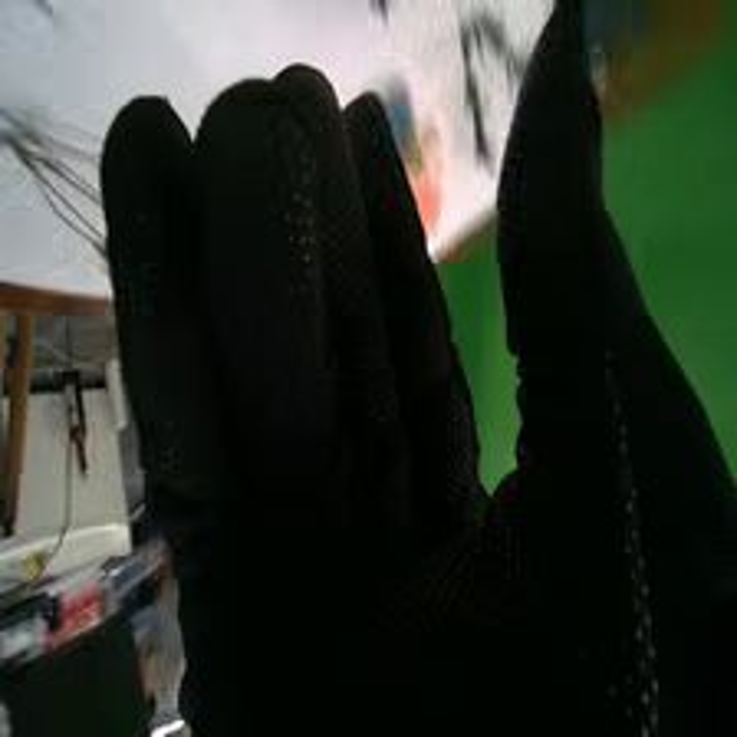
1. Estimate the real-world distance between pixel (393, 31) and pixel (50, 554). Tell me briefly.
roughly 71.1 cm
2. Give me the depth of pixel (393, 31). Tell me briefly.
Close to 21.6 cm.
3. What's the distance to pixel (50, 554) from the camera position? Tell me briefly.
59.5 cm or so.
4. Work out how far pixel (419, 152) is from the camera's viewpoint. Answer in a sentence.
It's 30.9 cm away.
5. What's the distance from my viewpoint to pixel (505, 416)? Answer in a sentence.
That's 131.0 cm.
